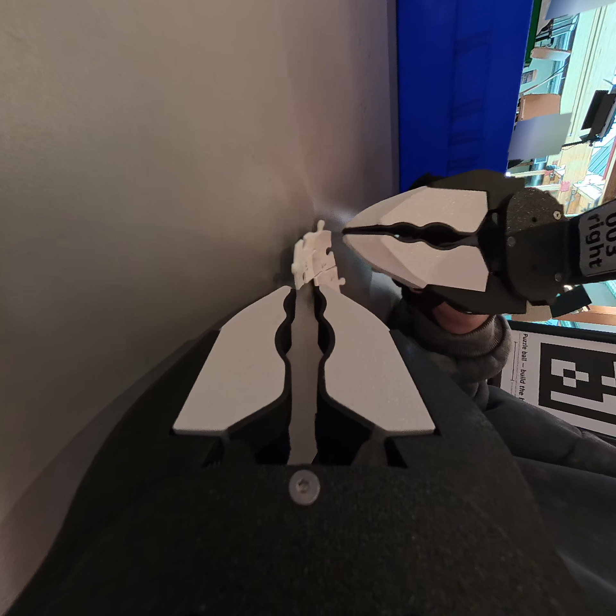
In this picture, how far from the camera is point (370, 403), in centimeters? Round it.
About 7 cm from the camera.
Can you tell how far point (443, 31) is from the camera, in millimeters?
It's roughly 228 mm from the lens.
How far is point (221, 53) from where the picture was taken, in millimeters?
I'd say 100 mm.
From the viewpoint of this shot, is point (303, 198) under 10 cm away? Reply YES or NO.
NO.
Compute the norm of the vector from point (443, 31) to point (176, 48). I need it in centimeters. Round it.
Straight line: 27 cm.
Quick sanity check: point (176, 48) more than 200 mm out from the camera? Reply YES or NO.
NO.
